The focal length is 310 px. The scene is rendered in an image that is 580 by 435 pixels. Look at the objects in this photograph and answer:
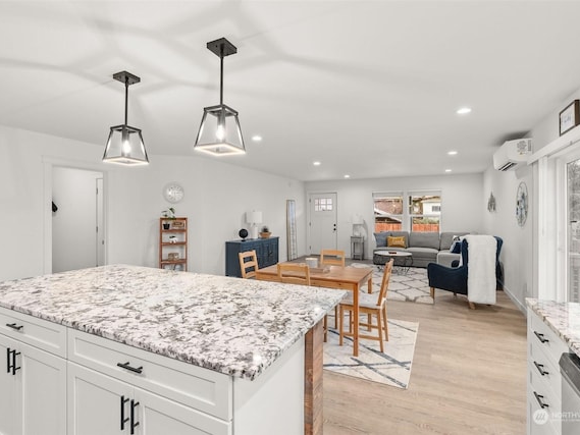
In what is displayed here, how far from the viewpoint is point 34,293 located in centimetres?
174

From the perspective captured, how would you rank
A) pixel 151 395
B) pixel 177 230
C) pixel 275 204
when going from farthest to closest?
pixel 275 204 > pixel 177 230 > pixel 151 395

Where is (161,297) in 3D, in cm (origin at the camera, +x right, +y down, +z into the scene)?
(-72, 45, 170)

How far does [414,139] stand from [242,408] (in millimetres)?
4243

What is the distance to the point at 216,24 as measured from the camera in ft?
5.62

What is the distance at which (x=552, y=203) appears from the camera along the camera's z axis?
3.29m

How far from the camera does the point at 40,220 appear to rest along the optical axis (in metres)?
3.87

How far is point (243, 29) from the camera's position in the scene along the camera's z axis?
1754mm

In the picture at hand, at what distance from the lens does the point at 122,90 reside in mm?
2603

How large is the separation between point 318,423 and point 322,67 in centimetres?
225

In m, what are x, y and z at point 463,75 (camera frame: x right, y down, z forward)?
(1.34, -1.10, 2.41)

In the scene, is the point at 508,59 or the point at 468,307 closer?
the point at 508,59

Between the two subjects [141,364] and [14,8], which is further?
[14,8]

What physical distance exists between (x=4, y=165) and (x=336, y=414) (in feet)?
14.5

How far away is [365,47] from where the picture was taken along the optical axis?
6.48ft

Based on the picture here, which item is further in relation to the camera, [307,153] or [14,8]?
[307,153]

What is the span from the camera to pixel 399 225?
8904 mm

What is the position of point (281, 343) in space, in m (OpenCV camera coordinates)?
(-0.03, 0.46, 1.12)

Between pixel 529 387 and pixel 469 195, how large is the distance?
24.9ft

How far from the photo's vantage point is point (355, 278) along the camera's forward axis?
3.07 metres

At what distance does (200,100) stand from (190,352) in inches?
96.0

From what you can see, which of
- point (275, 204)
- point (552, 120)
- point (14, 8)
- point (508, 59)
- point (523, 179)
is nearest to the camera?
point (14, 8)

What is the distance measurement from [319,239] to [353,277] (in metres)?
6.72
